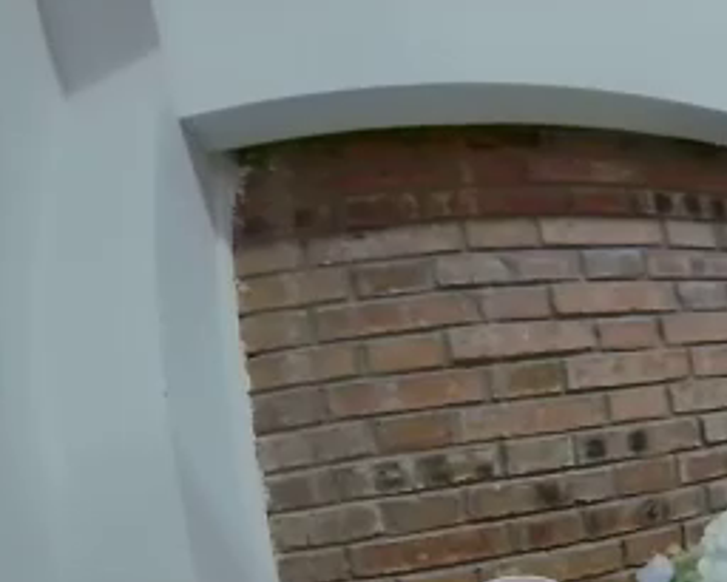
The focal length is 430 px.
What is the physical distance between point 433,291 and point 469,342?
0.09 metres

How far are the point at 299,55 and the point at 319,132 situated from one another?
0.375 feet

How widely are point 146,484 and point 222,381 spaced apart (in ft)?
0.65

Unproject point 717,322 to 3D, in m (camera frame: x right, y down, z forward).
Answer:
(0.612, 0.012, 0.619)

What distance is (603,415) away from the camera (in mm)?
576

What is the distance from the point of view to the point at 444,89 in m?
0.60

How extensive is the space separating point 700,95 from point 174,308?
823mm

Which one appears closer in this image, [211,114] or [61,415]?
[61,415]

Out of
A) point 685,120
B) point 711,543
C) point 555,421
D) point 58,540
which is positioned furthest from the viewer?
point 685,120

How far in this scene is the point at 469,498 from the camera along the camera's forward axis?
546mm

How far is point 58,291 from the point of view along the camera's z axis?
1.498 ft

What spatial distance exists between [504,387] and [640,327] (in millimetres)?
260

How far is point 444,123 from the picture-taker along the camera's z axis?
0.67 meters

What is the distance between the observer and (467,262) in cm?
66.1

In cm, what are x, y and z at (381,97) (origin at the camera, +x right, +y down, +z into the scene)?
(2.1, -26.7, 60.8)

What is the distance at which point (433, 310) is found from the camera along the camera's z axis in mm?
638

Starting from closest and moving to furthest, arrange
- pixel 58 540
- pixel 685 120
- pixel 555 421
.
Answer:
pixel 58 540
pixel 555 421
pixel 685 120

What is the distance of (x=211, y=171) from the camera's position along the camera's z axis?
68.2 cm

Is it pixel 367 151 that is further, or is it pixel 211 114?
pixel 367 151

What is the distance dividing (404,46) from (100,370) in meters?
0.55

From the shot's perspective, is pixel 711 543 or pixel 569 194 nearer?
pixel 711 543

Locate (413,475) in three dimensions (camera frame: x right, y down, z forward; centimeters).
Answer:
(6.8, 25.7, 56.1)

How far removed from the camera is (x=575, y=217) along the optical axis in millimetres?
683
